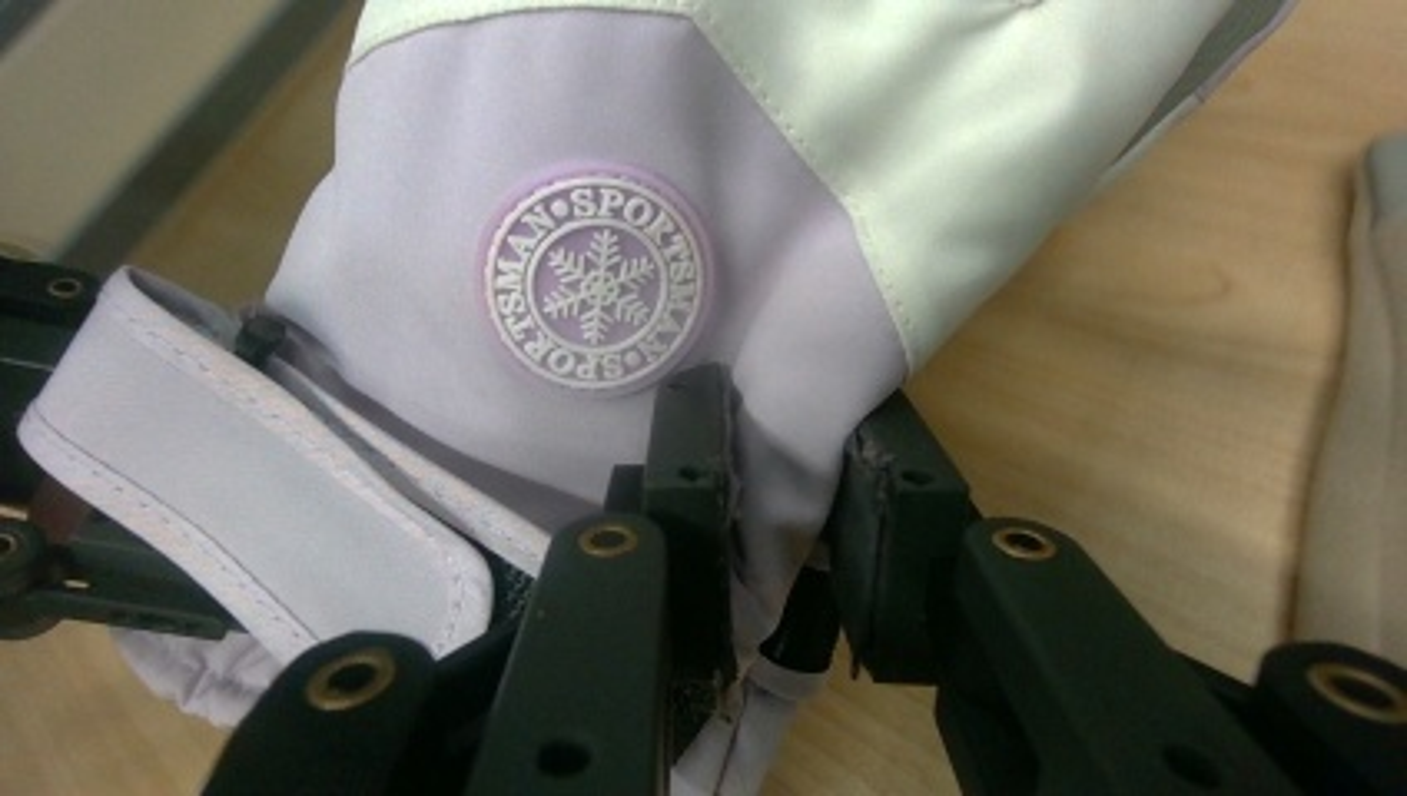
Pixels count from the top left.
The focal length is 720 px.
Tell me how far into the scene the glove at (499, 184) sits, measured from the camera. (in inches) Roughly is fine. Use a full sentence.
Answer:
The distance from the camera to the glove at (499, 184) is 3 in.
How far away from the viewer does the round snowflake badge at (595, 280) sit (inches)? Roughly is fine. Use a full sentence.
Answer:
Relative to the camera, the round snowflake badge at (595, 280) sits at a depth of 3 in.
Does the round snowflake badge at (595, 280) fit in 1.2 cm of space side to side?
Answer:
Nope
